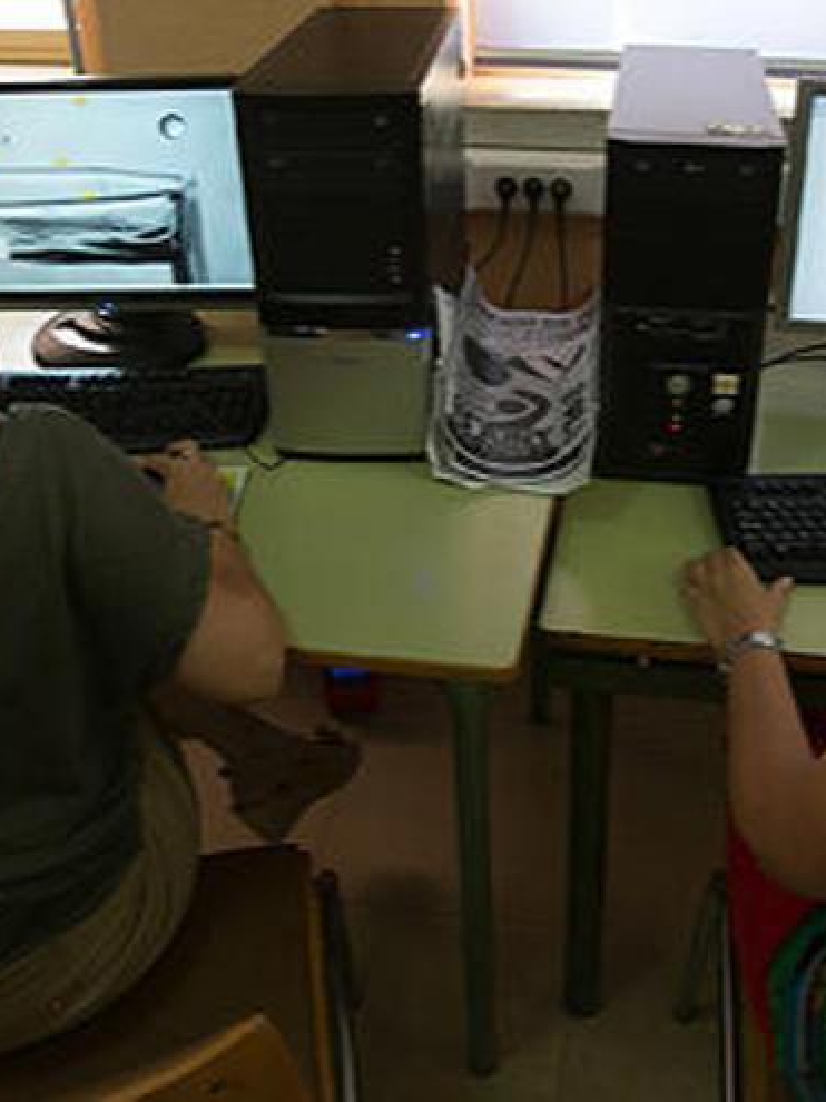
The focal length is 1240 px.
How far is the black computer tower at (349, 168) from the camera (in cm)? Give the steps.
Opposite edges: (349, 6), (349, 330)
Physical size ~ 34.0 cm
Size in pixels = 330 - 6 = 324 px
Distance from the camera = focal length * physical size / size in pixels = 1240 * 34.0 / 324 = 130.1 cm
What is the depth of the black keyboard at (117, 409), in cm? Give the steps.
Opposite edges: (3, 397), (266, 387)
Physical size ~ 32.4 cm
Size in pixels = sqrt((266 - 3)**2 + (397 - 387)**2) = 263 px
Distance from the camera = focal length * physical size / size in pixels = 1240 * 32.4 / 263 = 152.8 cm
